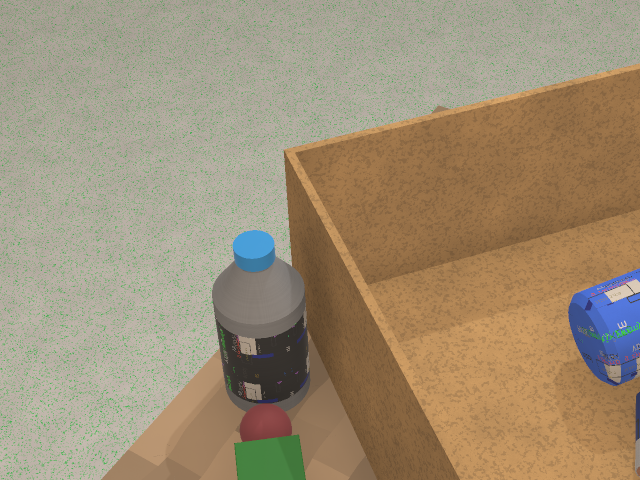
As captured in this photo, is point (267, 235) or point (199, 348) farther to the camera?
point (199, 348)

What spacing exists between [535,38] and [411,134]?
1807mm

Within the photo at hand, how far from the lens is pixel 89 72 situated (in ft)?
8.133

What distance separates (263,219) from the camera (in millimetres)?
2073

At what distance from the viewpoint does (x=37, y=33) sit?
2616 mm

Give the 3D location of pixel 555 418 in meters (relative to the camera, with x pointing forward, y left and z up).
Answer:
(0.808, -0.184, -0.139)

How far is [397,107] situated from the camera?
91.92 inches

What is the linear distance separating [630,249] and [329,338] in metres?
0.313

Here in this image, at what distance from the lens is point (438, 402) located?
2.700 feet

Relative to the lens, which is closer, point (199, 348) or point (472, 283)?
point (472, 283)

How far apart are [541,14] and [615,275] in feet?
5.942

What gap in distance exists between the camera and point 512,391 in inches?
32.63

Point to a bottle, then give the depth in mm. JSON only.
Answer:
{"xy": [262, 326], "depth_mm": 752}

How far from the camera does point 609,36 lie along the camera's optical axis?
2.520 metres

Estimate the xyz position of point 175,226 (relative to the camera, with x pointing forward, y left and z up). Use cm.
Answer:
(206.6, 28.8, 2.7)

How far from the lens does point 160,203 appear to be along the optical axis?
6.953 feet

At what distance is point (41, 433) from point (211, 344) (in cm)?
32.5
